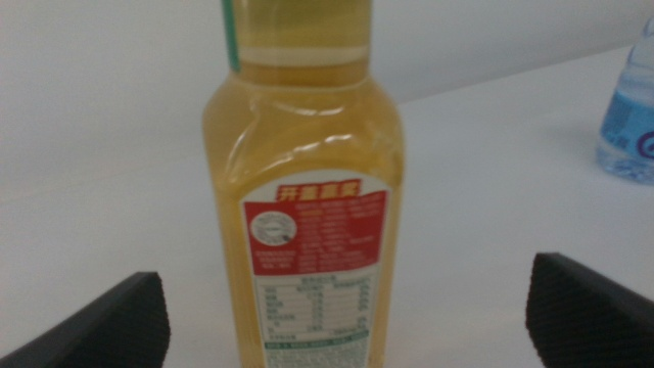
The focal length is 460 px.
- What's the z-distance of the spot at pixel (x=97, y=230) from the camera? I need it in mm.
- Around 307 millimeters.
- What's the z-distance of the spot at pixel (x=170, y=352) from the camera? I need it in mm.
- Around 229 millimeters.
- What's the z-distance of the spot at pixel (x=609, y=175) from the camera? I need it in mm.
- Around 326 millimeters.
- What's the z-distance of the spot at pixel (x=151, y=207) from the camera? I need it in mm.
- Around 326 millimeters.
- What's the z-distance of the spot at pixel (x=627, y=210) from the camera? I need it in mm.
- Around 295 millimeters.
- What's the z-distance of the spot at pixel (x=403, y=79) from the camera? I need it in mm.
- Around 492 millimeters.
